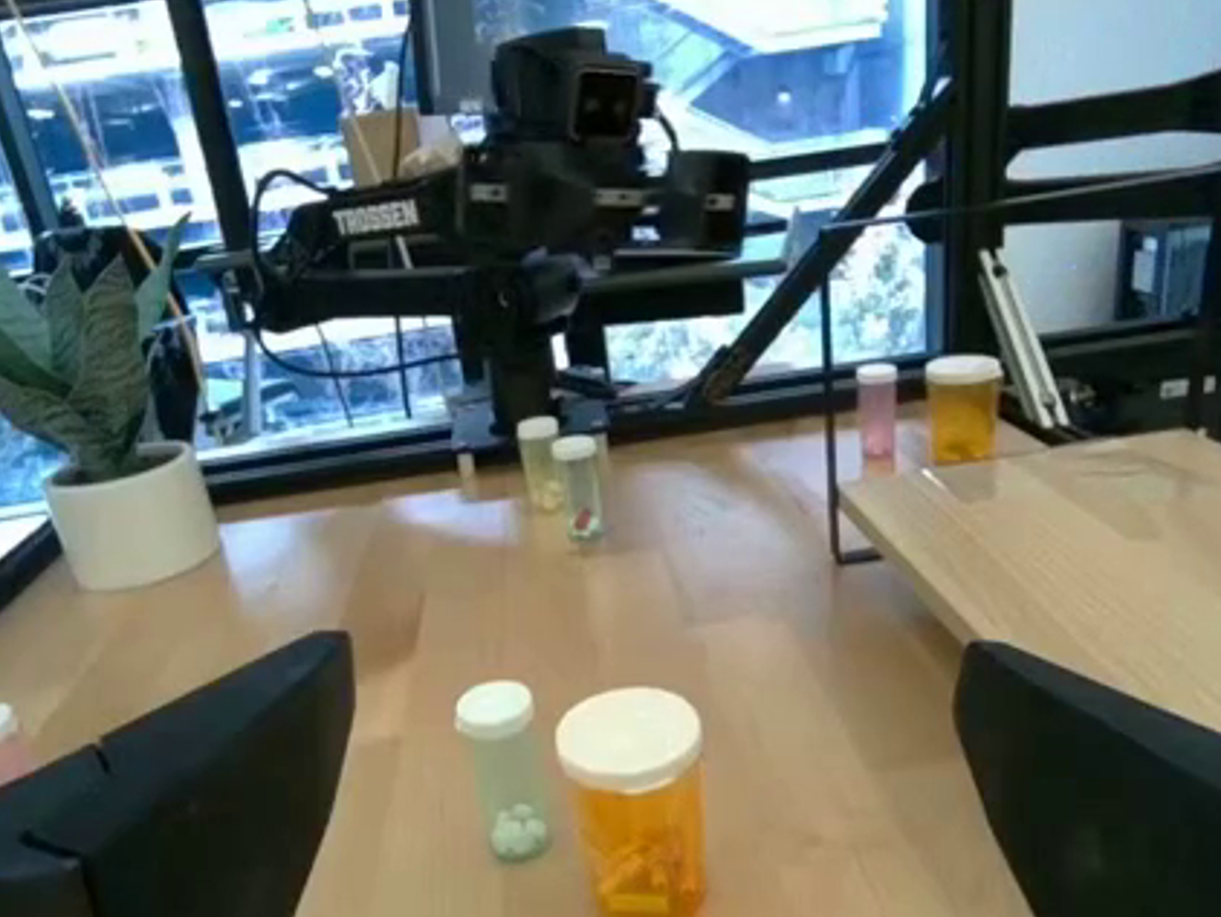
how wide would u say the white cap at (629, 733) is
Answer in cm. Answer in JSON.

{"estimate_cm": 4.5}

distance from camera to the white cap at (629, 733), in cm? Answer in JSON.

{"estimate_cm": 29.5}

